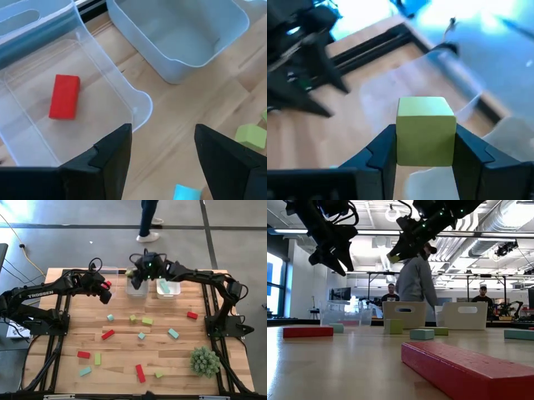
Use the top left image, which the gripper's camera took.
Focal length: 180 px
Operator: Work out how long the red block at 64,97 is. Reply in plain English.
Robot: I make the red block at 64,97 about 6.2 centimeters.
Operator: depth of the red block at 64,97
Reply in plain English.
Robot: It's roughly 24.5 centimeters from the lens.
Operator: how wide the red block at 64,97 is? Reply in plain English.
Robot: Probably around 3.4 centimeters.
